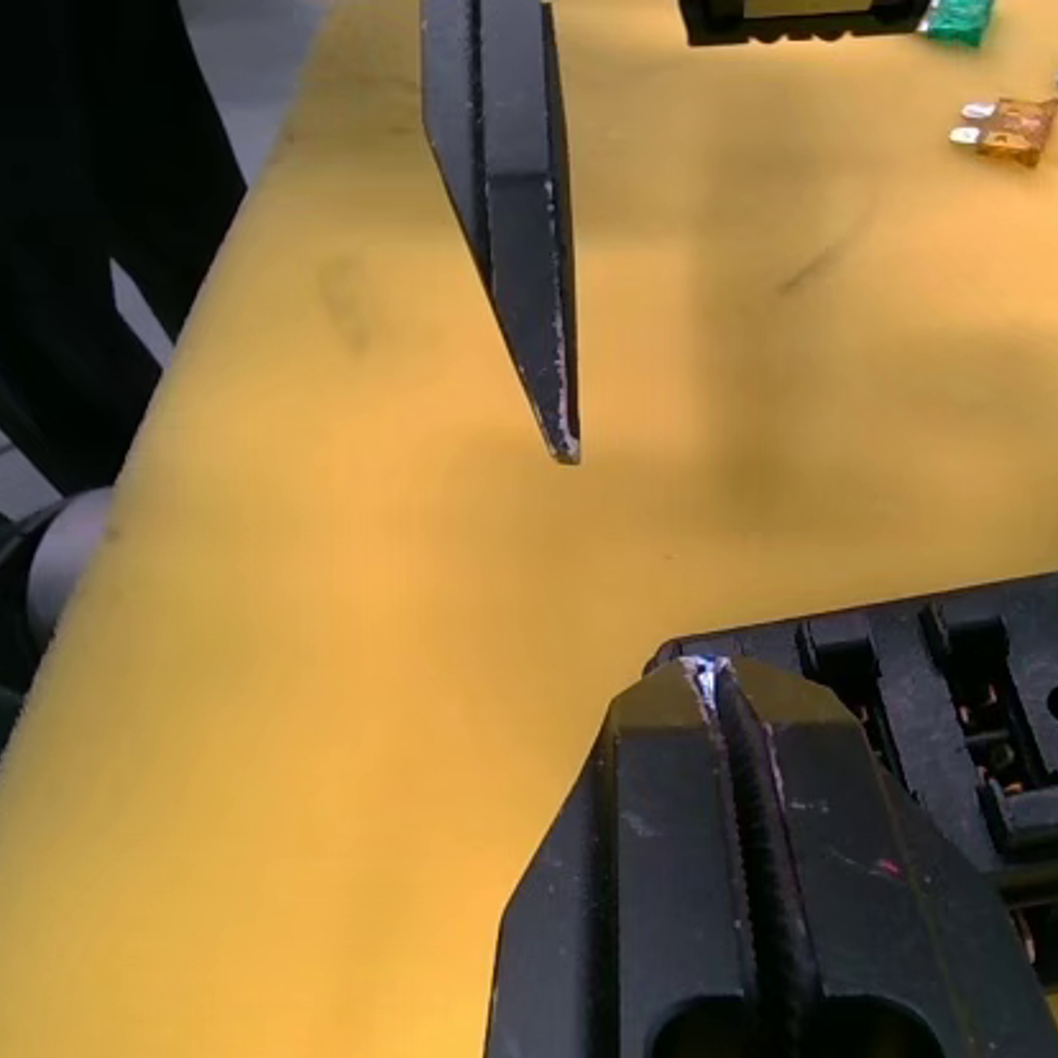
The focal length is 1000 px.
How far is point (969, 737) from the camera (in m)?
0.11
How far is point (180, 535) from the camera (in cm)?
16.5
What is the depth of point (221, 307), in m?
0.20
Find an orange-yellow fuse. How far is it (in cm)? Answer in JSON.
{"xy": [1005, 129], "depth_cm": 20.3}
